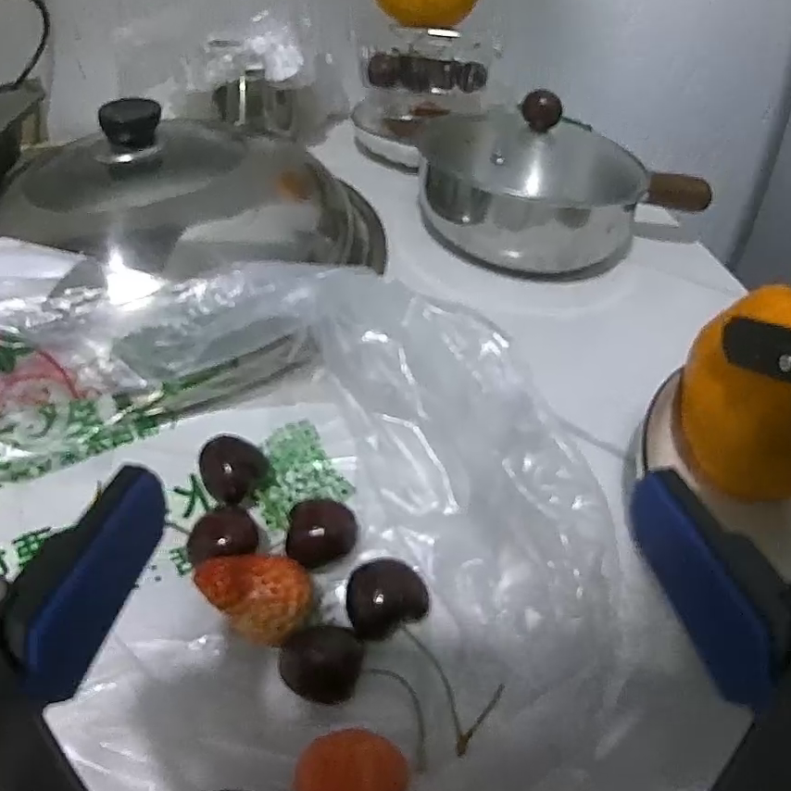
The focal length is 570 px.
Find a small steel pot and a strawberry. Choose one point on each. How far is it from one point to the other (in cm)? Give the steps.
Small steel pot: pixel (539, 207), depth: about 32.4 cm
Strawberry: pixel (261, 596), depth: about 15.9 cm
Gap in the image plane: about 19.8 cm
Depth gap = 32.4 - 15.9 = 16.5 cm
Straight-line distance = sqrt(gap in the image plane^2 + depth gap^2) = sqrt(19.8^2 + 16.5^2) = 25.8 cm
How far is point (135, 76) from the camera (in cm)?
52.9
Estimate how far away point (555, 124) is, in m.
0.358
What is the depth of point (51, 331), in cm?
20.6
